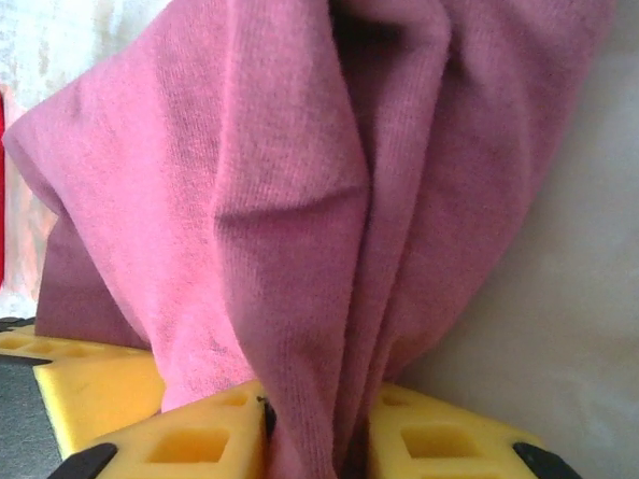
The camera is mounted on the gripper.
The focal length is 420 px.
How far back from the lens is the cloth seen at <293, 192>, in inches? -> The camera is 2.2 in from the cloth seen at <293, 192>.
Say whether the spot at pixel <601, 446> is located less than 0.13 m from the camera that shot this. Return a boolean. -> true
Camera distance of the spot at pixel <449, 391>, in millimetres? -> Maybe 90 mm.
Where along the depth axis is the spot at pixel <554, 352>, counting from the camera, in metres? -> About 0.075 m.
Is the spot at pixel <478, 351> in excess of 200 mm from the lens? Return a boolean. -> false
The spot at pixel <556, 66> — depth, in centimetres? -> 6.3 cm.
